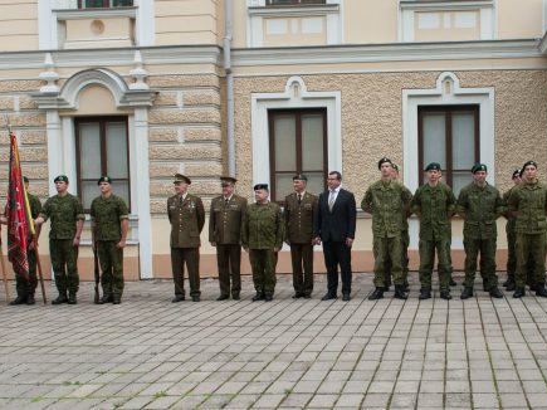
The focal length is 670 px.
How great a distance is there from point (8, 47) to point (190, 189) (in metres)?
3.89

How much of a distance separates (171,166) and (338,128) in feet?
9.34

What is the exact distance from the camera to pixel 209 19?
11340 millimetres

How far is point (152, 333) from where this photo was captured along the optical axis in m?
7.06

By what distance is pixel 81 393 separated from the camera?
4.99 metres

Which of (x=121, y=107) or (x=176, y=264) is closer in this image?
(x=176, y=264)

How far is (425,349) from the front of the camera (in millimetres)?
5676

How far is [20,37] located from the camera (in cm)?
1211

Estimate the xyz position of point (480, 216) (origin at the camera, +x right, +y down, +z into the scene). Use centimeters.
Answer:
(268, 16, 842)

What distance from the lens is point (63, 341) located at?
6905mm

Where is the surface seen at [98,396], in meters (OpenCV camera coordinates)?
(-1.17, 1.31, 4.87)

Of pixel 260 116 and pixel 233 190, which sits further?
pixel 260 116

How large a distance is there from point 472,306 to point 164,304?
401 cm

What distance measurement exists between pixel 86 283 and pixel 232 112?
3763mm

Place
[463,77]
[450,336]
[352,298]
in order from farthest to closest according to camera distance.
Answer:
[463,77], [352,298], [450,336]

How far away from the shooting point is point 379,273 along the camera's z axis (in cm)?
873

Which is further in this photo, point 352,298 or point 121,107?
point 121,107

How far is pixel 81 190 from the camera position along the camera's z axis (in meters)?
12.3

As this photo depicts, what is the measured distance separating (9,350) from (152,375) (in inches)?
76.7

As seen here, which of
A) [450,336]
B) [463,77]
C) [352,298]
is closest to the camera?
[450,336]

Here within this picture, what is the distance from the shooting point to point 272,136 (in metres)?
11.8

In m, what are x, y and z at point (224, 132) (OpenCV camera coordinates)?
(-0.80, -1.23, 11.76)

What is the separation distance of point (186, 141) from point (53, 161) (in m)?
2.33
